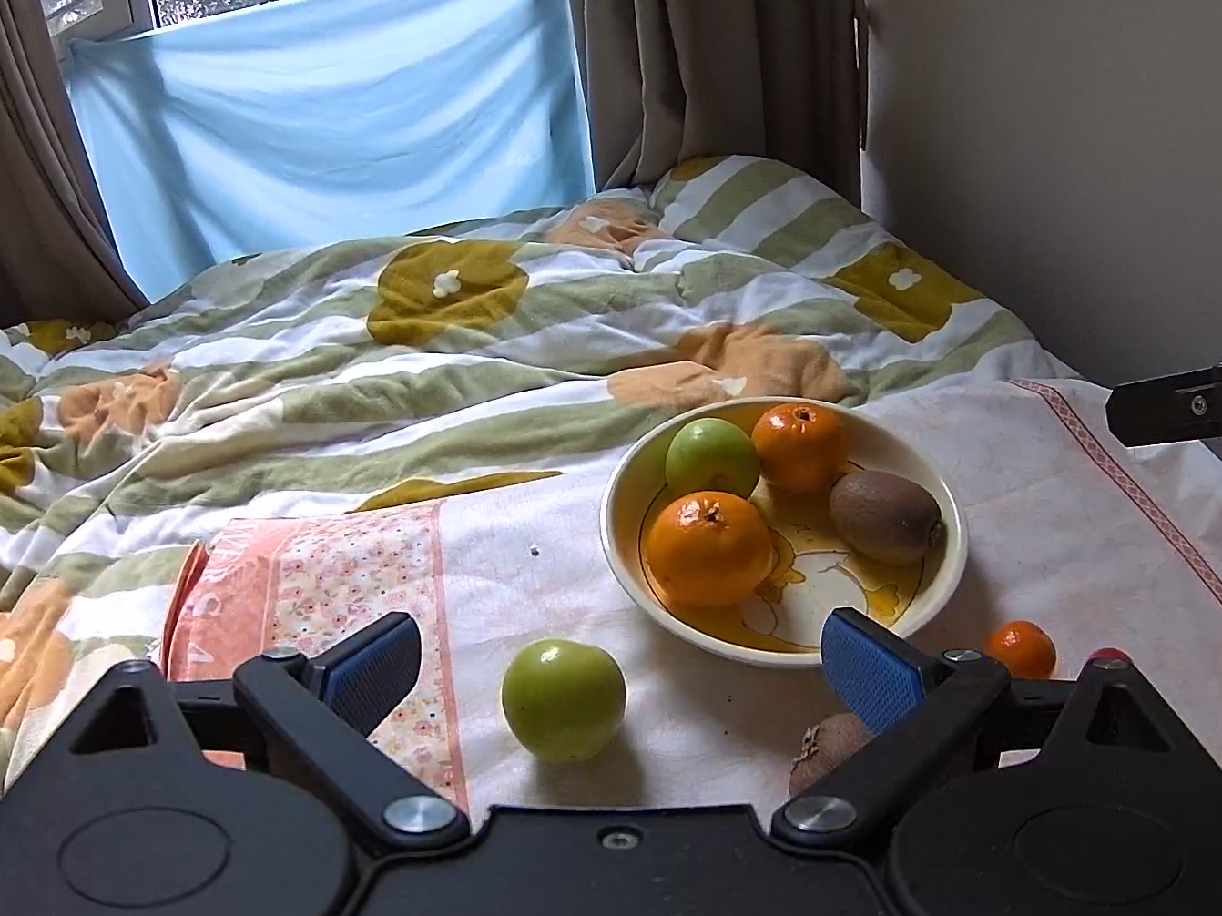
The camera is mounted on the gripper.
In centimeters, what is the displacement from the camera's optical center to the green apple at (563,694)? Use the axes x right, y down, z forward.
[-2.4, 9.5, 27.0]
